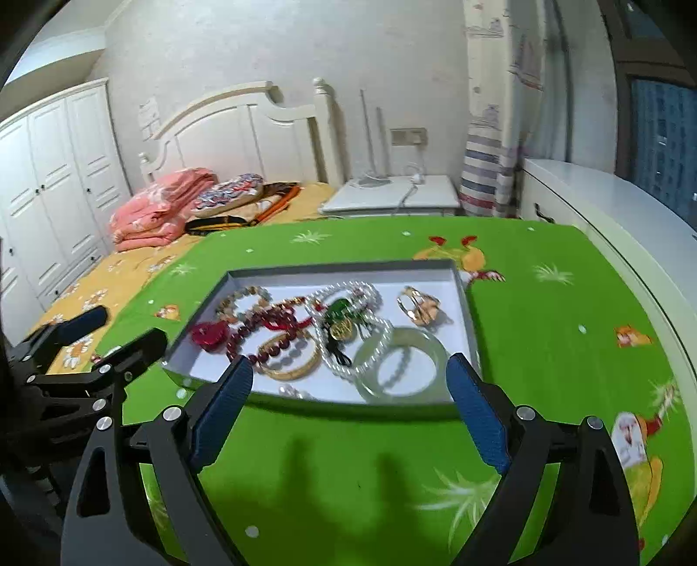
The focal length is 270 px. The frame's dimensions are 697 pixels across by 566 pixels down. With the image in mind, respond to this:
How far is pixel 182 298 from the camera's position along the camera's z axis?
37.0cm

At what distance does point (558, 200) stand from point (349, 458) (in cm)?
63.2

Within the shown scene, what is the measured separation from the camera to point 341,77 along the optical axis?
1002mm

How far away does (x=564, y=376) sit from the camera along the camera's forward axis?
17.2 centimetres

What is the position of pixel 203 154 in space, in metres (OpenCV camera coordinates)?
(-0.924, -0.837, 1.353)

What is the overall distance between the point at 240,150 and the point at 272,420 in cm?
153.3

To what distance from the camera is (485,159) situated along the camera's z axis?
0.805 metres

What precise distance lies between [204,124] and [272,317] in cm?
159.0

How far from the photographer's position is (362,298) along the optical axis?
27.6cm

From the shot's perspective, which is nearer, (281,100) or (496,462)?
(496,462)

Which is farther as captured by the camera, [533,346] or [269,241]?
[269,241]

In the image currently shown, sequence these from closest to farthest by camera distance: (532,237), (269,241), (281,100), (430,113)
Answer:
(532,237) → (269,241) → (430,113) → (281,100)

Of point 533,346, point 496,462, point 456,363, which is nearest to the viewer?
point 496,462

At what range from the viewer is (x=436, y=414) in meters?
0.170

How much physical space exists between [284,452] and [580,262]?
17.27 inches

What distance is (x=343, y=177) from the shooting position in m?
1.314

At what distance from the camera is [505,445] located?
6.1 centimetres

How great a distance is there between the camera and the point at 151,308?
0.362m

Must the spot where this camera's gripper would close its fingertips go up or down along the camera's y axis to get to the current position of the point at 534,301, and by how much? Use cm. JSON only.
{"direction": "up", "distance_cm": 2.1}

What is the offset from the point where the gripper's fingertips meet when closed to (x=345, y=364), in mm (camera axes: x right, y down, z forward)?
(-5, 30, 97)

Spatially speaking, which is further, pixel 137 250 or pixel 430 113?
pixel 137 250

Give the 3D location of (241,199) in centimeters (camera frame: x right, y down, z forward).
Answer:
(-46.7, -38.3, 104.7)

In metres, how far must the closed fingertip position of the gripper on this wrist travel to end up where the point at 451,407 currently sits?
0.088

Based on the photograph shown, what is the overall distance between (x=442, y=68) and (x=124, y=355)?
140.4cm

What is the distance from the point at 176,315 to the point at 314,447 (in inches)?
11.44

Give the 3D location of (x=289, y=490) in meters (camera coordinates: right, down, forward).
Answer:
(-0.044, 0.144, 0.148)

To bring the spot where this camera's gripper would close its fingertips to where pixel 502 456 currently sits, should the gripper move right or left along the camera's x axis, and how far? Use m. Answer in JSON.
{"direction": "right", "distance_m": 0.044}
